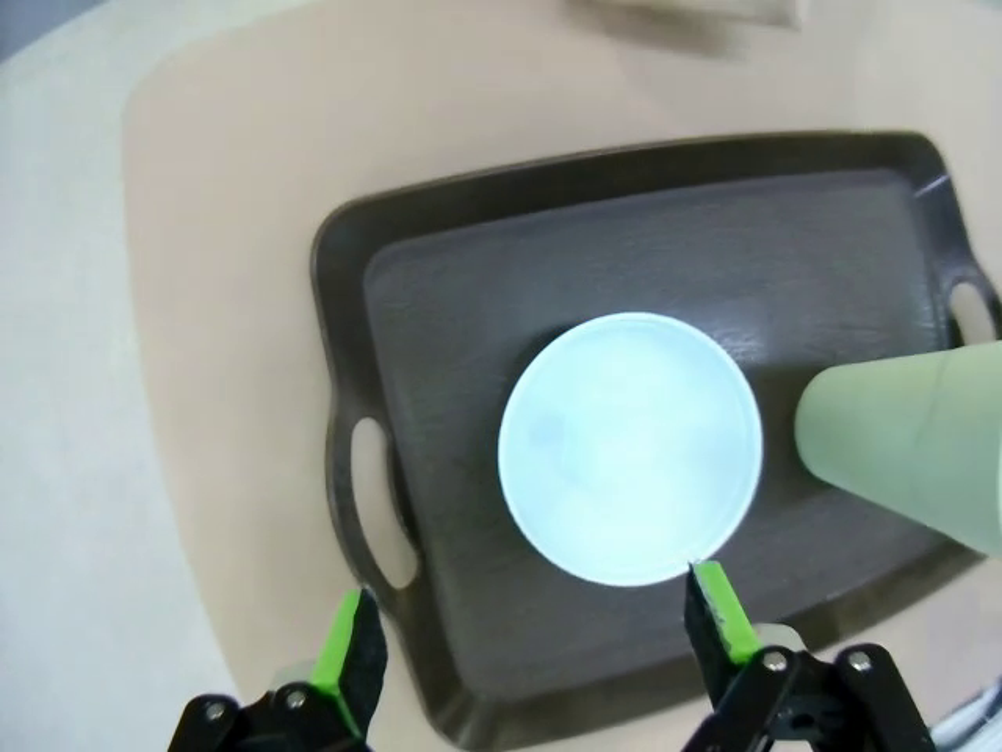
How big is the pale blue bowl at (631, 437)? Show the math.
Physical size: about 13.4 cm
Edge pixels: (630, 314), (630, 585)
Apparent size = 585 - 314 = 271 px
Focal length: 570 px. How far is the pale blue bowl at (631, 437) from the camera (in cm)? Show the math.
Depth = focal length * physical size / apparent size = 570 * 13.4 / 271 = 28.2 cm
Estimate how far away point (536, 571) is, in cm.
28.3
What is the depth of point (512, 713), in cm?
28.3
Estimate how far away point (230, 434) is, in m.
0.261
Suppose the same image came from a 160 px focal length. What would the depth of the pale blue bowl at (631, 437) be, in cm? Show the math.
Depth = focal length * physical size / apparent size = 160 * 13.4 / 271 = 7.9 cm
